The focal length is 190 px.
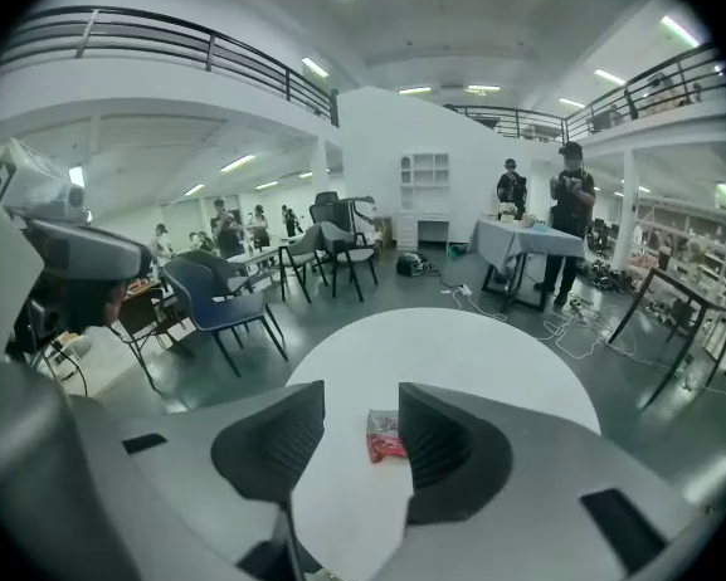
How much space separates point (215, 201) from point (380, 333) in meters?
3.684

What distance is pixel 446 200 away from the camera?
3.577 meters

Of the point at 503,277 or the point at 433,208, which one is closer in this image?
the point at 503,277

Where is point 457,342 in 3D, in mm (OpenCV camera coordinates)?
(202, 112, 379)

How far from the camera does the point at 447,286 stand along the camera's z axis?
7.143 feet

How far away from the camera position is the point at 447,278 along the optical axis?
238.0cm

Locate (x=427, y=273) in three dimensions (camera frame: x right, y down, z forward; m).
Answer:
(0.892, -0.235, 2.577)

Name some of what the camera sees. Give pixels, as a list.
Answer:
- wrapper (384, 438)

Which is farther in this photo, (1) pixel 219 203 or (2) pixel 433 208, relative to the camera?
(2) pixel 433 208

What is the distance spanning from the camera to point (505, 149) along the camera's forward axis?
2.803 meters

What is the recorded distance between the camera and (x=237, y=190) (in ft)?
15.125

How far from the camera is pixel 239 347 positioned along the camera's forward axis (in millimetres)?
1401

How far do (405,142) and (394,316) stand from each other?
4296mm

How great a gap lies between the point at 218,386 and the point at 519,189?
4583 mm

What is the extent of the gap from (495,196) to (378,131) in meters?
2.808

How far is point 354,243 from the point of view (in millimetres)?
2221

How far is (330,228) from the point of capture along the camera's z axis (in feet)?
6.569

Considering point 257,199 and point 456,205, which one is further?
point 257,199
